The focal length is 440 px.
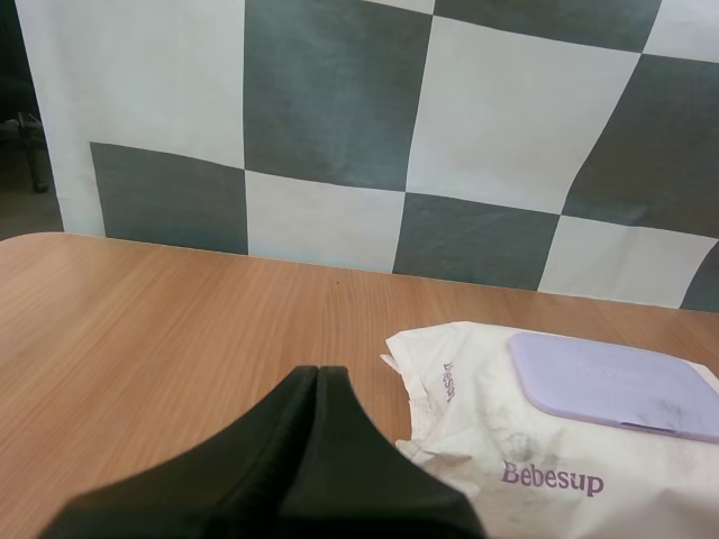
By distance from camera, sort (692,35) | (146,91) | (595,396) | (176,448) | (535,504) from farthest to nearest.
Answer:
(146,91) > (692,35) > (176,448) > (595,396) > (535,504)

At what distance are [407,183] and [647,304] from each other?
11.51 inches

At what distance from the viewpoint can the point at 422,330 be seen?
0.297 metres

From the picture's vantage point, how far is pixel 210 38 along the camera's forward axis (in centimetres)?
36.1

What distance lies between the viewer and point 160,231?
0.456 metres

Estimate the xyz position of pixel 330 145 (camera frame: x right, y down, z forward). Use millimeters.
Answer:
(-34, -113, 402)

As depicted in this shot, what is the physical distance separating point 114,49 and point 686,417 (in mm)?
486

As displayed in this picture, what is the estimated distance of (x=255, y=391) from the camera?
29.8cm

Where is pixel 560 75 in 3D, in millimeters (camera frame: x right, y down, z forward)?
(152, -152, 341)

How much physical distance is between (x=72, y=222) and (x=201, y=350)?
0.259 meters

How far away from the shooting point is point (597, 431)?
20.4cm

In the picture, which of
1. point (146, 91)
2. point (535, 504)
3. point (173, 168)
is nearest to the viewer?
point (535, 504)

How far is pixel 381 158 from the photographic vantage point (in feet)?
1.347

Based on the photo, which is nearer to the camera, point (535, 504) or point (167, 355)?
point (535, 504)

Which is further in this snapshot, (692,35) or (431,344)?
(692,35)

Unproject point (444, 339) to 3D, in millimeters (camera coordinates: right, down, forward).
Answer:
(49, 46, 282)

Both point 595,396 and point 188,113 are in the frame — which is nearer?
point 595,396

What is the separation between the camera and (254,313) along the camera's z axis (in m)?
0.370

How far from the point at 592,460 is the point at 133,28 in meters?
0.448

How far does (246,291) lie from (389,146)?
0.613 ft

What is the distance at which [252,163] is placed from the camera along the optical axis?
0.412 metres

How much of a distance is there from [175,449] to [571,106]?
0.381m

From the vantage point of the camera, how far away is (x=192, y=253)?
0.445 m
